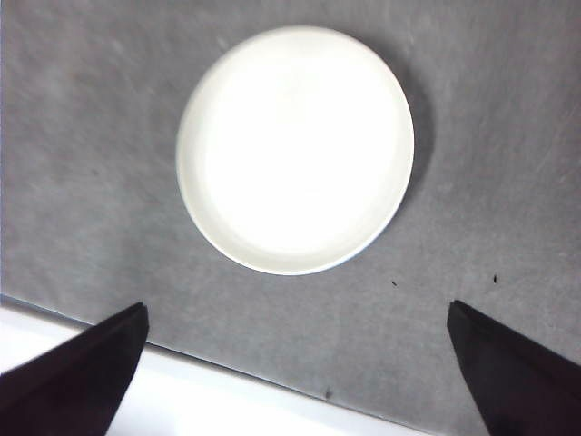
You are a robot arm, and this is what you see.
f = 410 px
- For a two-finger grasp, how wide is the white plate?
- It measures about 0.214 m.
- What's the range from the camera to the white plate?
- Close to 0.363 m.
